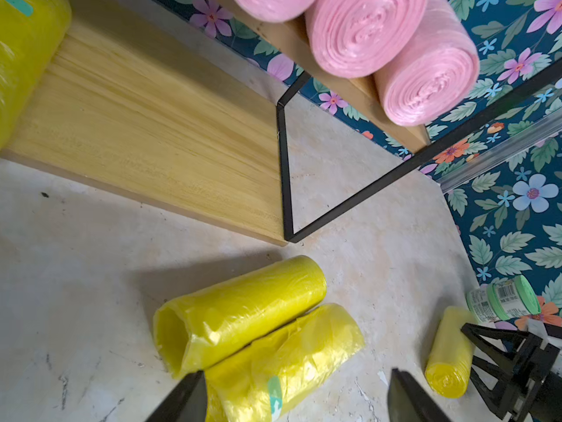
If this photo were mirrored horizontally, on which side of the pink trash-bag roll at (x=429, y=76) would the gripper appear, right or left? Right.
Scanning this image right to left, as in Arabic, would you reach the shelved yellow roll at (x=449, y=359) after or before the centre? Before.
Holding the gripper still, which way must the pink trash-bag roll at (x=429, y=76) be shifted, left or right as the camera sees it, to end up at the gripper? Left.
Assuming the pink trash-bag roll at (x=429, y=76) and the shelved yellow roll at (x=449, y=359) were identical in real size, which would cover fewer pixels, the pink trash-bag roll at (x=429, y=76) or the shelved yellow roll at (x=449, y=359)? The shelved yellow roll.
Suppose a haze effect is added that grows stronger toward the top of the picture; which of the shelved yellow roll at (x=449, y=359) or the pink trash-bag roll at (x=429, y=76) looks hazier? The pink trash-bag roll.
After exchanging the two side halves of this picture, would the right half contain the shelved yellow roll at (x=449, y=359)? No.
